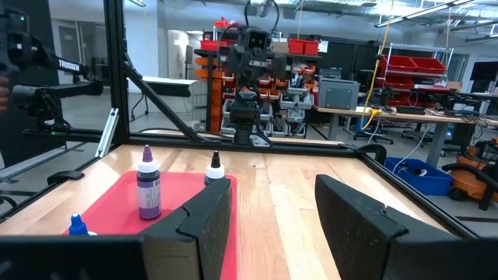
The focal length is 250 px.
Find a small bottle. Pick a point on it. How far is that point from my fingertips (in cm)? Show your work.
Where the fingertips would meet: pixel (272, 183), depth ≈ 10.9 cm
Small bottle: pixel (148, 174), depth ≈ 38.2 cm
Ahead = object depth − fingertip depth = 38.2 − 10.9 = 27.3 cm
Right of the fingertips ≈ -16.2 cm
Down from the fingertips ≈ 3.3 cm
Straight-line distance = √(ahead² + right² + down²) = √(27.3² + (-16.2)² + 3.3²) = 31.9 cm
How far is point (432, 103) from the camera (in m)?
2.877
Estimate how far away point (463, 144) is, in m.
2.567
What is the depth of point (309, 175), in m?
0.637
